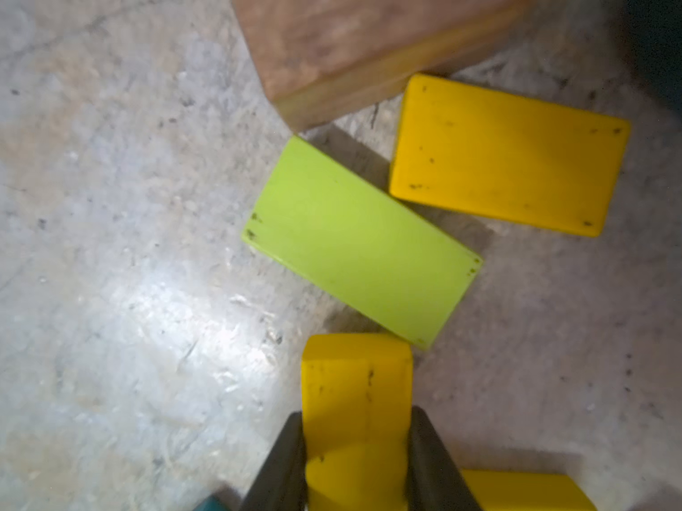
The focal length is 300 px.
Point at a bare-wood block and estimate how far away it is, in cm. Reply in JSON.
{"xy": [362, 50], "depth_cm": 6.1}
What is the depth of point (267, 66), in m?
0.062
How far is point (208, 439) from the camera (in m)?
0.105
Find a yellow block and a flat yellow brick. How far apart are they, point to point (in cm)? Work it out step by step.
Yellow block: at (355, 371), depth ~ 7.8 cm
Flat yellow brick: at (506, 154), depth ~ 7.9 cm
Difference across the image ~ 6.6 cm
Depth difference = 7.9 - 7.8 = 0.1 cm
Distance = sqrt(difference across the image**2 + depth difference**2) = sqrt(6.6**2 + 0.1**2) = 6.6 cm
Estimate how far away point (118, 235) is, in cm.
9.4
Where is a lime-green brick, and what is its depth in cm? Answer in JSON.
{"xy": [362, 242], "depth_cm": 8.0}
